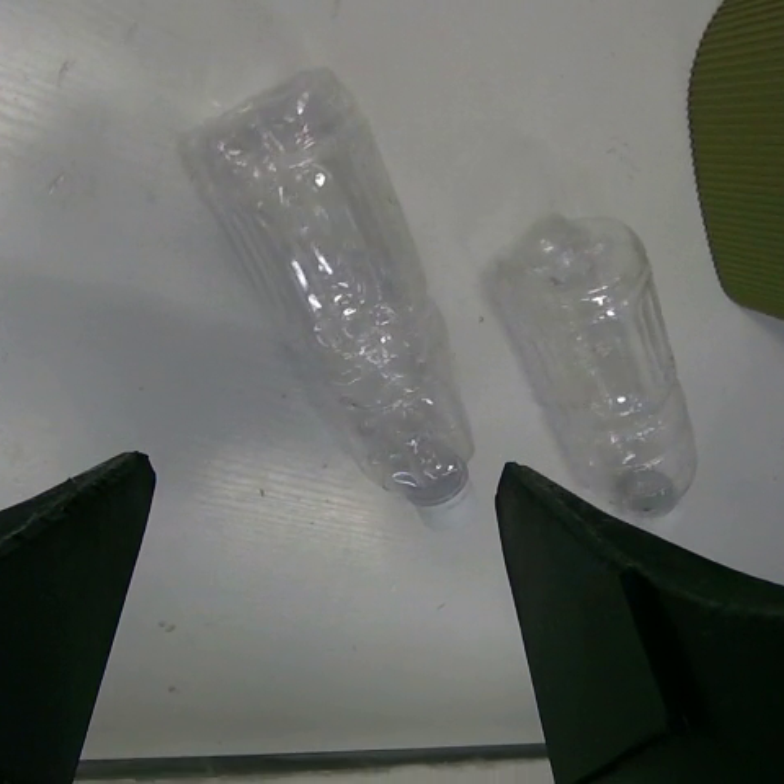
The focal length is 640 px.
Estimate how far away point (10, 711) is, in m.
0.091
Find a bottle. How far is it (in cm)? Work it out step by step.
Location: (574, 293)
Opposite edges: (534, 388), (668, 344)
Apparent size = √((668 − 534)² + (388 − 344)²) = 141 px
Physical size ≈ 7.8 cm
Depth = focal length × physical size ÷ apparent size = 640 × 7.8 ÷ 141 = 35.4 cm
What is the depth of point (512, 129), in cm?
30.2
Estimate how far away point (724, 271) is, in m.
0.383
